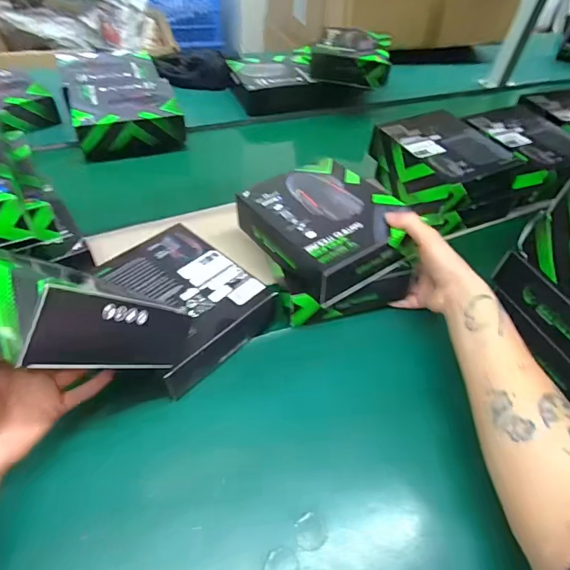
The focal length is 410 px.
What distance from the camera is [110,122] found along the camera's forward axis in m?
0.686

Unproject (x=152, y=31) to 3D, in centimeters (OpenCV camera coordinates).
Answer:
(-45.1, -86.5, 138.2)

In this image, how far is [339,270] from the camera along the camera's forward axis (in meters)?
0.427

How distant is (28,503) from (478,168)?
0.660 m

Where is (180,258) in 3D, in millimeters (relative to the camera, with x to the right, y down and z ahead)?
(-130, -33, 505)

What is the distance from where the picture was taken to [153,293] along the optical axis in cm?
45.9

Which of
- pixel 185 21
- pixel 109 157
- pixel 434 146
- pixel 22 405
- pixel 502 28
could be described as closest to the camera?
pixel 22 405

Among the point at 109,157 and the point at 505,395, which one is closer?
the point at 505,395

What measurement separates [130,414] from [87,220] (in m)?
0.471

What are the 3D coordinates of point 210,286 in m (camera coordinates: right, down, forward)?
(-0.087, 0.002, 0.475)

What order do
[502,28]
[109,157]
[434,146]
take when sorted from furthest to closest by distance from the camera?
[502,28], [109,157], [434,146]

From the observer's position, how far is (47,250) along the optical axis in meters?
0.524

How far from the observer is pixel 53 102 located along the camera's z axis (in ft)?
2.409

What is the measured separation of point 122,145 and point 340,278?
0.501m

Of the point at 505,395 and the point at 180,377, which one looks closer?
the point at 505,395

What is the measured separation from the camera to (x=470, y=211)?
629 millimetres

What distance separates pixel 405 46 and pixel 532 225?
32.01 inches

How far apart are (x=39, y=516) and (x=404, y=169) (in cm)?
61.9

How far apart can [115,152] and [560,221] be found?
2.233ft

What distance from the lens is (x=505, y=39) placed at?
963mm

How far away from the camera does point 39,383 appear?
0.357m

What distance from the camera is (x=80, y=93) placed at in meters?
0.744
